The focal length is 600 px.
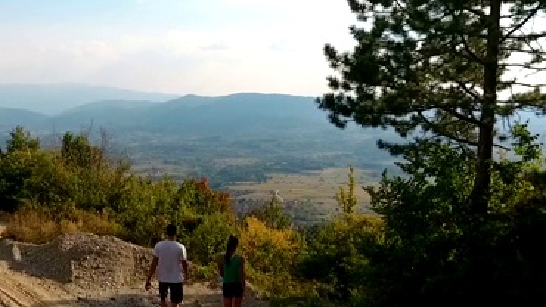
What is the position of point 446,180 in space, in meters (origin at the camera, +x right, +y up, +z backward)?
(3.43, -0.56, -12.29)

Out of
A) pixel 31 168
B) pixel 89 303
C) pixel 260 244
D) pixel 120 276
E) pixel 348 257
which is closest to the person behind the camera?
pixel 89 303

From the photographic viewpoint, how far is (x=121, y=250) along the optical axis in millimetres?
15319

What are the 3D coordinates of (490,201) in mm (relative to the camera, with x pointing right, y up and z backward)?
(4265, -963, -12233)

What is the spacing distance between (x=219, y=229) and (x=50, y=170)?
9.43 metres

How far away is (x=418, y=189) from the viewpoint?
41.0ft

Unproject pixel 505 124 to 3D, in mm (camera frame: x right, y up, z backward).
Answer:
(4832, 584, -13096)

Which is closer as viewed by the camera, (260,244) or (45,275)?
(45,275)

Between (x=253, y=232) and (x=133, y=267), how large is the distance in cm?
676

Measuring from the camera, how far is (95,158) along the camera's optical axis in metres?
32.0

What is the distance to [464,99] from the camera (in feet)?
44.1

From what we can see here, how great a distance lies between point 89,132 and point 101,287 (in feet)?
74.1

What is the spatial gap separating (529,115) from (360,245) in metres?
4.56

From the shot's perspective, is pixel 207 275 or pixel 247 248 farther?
pixel 247 248

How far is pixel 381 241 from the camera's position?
13797mm

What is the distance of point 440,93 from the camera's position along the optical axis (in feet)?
45.1

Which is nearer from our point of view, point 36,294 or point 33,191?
point 36,294

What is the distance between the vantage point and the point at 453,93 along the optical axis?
13.6 m

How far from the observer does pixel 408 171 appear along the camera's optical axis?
43.1 feet

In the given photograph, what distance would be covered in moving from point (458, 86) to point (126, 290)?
8.86 meters

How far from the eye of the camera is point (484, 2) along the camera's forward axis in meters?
12.9

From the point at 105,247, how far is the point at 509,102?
10.2 m

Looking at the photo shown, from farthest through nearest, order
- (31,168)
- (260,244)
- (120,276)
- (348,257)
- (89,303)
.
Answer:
(31,168) → (260,244) → (348,257) → (120,276) → (89,303)
